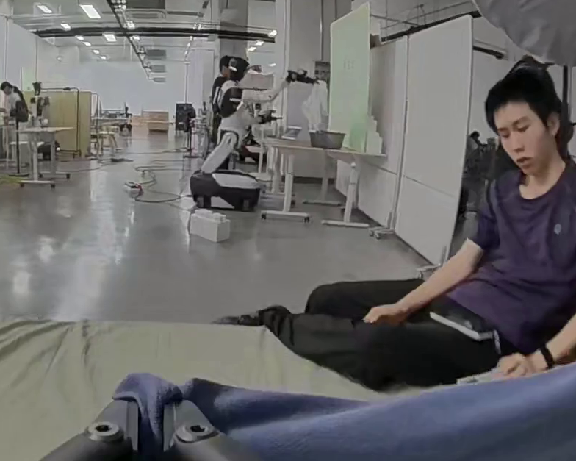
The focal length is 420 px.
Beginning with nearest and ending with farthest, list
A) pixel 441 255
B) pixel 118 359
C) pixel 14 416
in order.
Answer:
1. pixel 14 416
2. pixel 118 359
3. pixel 441 255

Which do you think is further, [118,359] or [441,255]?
[441,255]

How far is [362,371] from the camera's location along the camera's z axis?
84.7 centimetres

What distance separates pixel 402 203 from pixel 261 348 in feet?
9.875

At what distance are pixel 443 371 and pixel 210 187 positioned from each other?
135.87 inches

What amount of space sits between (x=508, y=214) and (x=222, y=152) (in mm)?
3433

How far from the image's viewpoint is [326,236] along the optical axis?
3671mm

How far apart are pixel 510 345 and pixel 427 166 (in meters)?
2.480

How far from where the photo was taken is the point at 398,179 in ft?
12.275

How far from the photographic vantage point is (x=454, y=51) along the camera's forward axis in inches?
108.83

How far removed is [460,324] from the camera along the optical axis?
94.5 centimetres

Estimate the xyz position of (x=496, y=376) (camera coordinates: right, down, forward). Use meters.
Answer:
(0.490, 0.316, 0.865)

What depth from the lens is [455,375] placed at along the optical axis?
0.898 m

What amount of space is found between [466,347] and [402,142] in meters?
2.974

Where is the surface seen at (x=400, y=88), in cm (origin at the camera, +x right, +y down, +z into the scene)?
(106.0, -123.1, 362.4)

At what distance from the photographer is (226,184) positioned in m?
4.099

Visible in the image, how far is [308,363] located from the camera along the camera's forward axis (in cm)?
86.1

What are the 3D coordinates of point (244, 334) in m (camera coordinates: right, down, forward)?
(-0.093, 0.237, 0.936)

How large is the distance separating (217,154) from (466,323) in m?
3.569

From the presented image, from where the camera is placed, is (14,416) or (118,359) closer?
(14,416)

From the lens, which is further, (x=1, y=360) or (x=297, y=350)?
(x=297, y=350)

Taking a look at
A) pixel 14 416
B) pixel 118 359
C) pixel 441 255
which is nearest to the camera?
pixel 14 416

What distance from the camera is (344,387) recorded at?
0.792 metres
